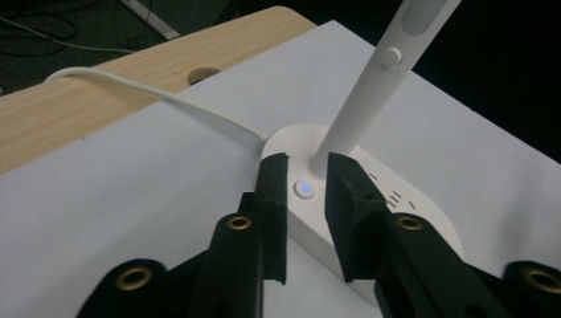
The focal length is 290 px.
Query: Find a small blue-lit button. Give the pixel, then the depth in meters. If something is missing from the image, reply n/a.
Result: 304,190, 0.21 metres
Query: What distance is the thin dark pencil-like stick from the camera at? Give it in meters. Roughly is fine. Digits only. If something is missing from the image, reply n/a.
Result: n/a
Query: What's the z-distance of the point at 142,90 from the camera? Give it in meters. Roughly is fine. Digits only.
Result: 0.28
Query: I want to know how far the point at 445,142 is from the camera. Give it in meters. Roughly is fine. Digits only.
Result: 0.35
